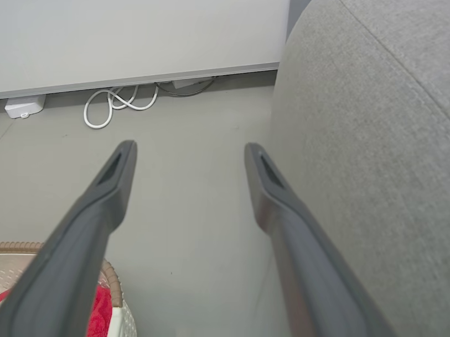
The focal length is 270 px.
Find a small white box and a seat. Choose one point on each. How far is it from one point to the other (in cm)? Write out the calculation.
Small white box: at (25, 104), depth ~ 74.3 cm
Seat: at (422, 133), depth ~ 13.1 cm
Gap in the image plane ~ 58.0 cm
Depth gap = 74.3 - 13.1 = 61.2 cm
Total distance = sqrt(gap in the image plane**2 + depth gap**2) = sqrt(58.0**2 + 61.2**2) = 84.3 cm
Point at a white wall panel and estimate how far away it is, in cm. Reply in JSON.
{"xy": [90, 11], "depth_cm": 56.3}
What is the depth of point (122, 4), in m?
0.551
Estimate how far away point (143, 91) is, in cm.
76.2
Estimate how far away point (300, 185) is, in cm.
25.6
